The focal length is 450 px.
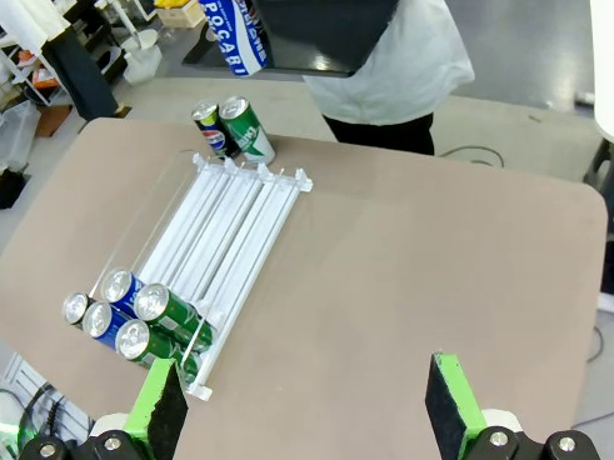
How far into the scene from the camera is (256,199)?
2.471 ft

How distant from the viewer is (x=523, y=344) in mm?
509

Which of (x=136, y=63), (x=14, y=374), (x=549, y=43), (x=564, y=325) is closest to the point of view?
(x=564, y=325)

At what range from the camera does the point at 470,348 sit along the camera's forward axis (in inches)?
20.89

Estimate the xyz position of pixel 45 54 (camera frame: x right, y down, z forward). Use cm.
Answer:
(-149.9, -99.2, 215.5)

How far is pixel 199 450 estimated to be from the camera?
0.562 meters

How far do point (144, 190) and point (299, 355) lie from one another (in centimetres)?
48.6

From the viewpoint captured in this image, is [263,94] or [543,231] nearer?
[543,231]

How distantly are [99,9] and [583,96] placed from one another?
3183 millimetres

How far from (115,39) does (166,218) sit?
3.081 m

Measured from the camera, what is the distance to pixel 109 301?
0.558 meters

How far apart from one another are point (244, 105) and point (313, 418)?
479mm

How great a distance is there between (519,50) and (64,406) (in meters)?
2.374

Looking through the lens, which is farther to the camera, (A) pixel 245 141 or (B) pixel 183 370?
(A) pixel 245 141

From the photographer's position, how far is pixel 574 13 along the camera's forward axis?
2062 mm

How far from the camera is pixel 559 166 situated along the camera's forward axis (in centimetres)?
161.5

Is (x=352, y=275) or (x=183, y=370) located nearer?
(x=183, y=370)

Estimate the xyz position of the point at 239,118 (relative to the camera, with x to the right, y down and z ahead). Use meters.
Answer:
(-0.108, -0.178, 0.703)

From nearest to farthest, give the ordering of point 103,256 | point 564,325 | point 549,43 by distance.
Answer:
point 564,325
point 103,256
point 549,43

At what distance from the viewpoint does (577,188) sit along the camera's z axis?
1.943 feet

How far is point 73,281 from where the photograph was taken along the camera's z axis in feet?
2.646

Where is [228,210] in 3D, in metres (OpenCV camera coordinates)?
(-0.134, -0.033, 0.762)

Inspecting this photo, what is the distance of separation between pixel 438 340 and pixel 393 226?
185 millimetres
